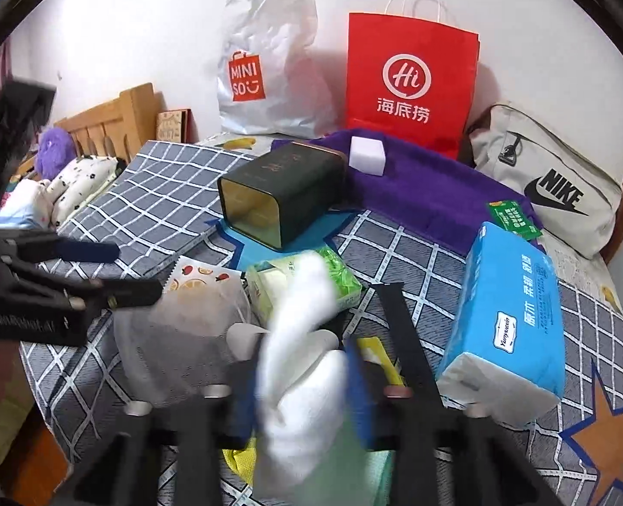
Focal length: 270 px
**Question:** Which one's nearer, the white soft cloth @ column 302, row 368 or the blue tissue pack @ column 513, row 317?
**Answer:** The nearer one is the white soft cloth.

**Question:** camera to the white sponge @ column 366, row 155 distance pls
**Answer:** It's 35.3 centimetres away.

**Question:** So is the surface at column 200, row 341 further from the camera than 36 centimetres, would you say? True or false?
**Answer:** False.

**Question:** Can you tell me whether the surface at column 90, row 174 or the surface at column 272, row 366 is closer to the camera?
**Answer:** The surface at column 272, row 366.

**Question:** Does the camera see the surface at column 123, row 299 from a shorter distance than the surface at column 453, row 120? True or false?
**Answer:** True.

**Question:** Which object has the greater depth, the surface at column 366, row 409 or the surface at column 251, row 165?
**Answer:** The surface at column 251, row 165, by depth.

